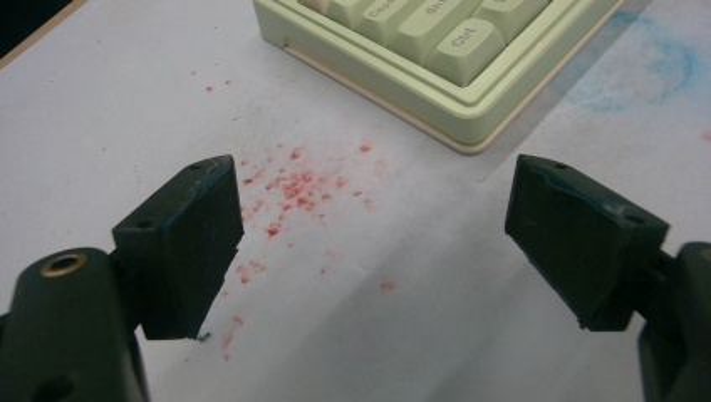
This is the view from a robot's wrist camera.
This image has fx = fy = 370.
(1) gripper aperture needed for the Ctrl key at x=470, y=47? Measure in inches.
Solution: 0.9 in
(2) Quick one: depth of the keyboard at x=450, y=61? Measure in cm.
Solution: 12.1 cm
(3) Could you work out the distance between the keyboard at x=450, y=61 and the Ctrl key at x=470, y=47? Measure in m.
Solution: 0.007 m
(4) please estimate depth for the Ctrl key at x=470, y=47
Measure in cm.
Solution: 11.9 cm
